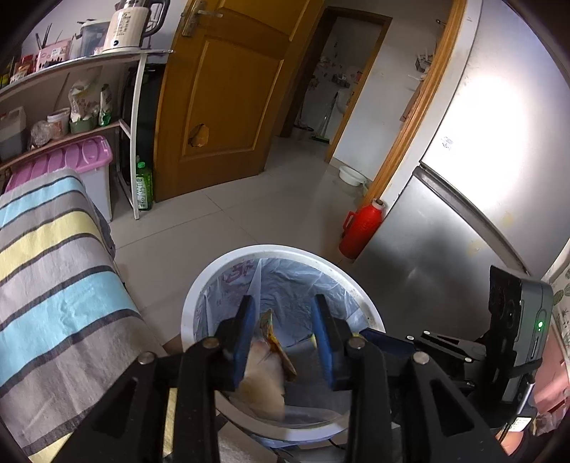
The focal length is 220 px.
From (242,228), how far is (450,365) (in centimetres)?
100.3

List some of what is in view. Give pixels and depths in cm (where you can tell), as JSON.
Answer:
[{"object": "red thermos", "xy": [360, 232], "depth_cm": 98.2}, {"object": "white bin", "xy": [194, 303], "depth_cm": 20.0}, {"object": "steel fridge", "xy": [445, 221], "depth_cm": 41.7}, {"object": "striped cloth", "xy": [53, 267]}, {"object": "orange-yellow wrapper", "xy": [274, 342]}]

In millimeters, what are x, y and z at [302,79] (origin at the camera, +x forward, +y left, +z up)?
(2119, -250, 2016)

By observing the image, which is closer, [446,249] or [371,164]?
[446,249]

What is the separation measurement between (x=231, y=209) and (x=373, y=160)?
1.69m

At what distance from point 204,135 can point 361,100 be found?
5.769 feet

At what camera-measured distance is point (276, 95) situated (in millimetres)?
1092

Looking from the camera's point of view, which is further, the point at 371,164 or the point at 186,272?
the point at 371,164

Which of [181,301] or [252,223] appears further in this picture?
[252,223]

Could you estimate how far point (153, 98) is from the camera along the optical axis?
2.171 ft

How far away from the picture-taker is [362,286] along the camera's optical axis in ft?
2.12

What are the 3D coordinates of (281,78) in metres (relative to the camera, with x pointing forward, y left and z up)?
(1.009, 0.002, 0.968)

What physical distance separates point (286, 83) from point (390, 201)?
0.92 meters

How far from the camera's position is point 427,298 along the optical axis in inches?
19.52

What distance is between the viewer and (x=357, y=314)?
0.938ft

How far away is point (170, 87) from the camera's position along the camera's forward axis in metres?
0.63

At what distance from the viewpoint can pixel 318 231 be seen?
125.5cm

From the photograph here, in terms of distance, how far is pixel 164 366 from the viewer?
0.221 feet
